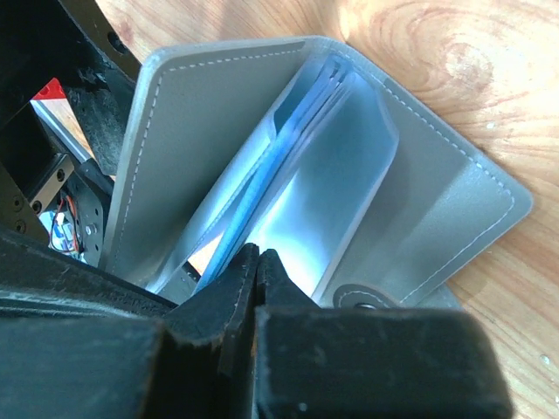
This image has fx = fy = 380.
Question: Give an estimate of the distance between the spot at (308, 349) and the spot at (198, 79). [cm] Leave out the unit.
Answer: 7.6

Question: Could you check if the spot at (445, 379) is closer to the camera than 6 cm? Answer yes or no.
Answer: Yes.

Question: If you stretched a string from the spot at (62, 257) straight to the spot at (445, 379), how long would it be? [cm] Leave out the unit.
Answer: 9.7

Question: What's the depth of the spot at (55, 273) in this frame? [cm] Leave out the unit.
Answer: 9.4

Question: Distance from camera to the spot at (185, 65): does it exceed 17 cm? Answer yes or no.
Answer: No.

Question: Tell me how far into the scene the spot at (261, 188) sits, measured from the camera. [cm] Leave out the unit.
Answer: 12.8

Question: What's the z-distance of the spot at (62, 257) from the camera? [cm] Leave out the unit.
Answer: 9.7

